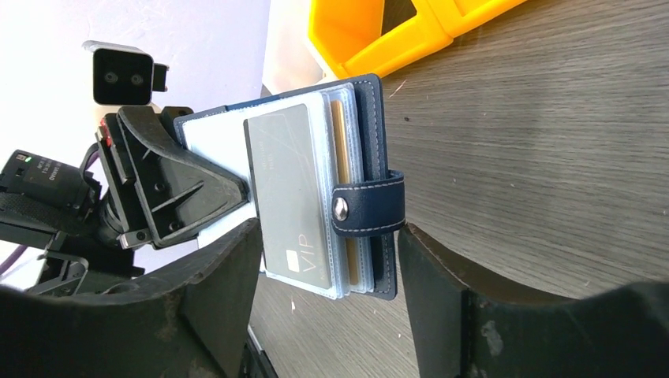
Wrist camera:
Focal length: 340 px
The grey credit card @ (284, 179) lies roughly 37 millimetres from the fingertips.
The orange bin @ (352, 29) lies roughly 242 millimetres from the fingertips.
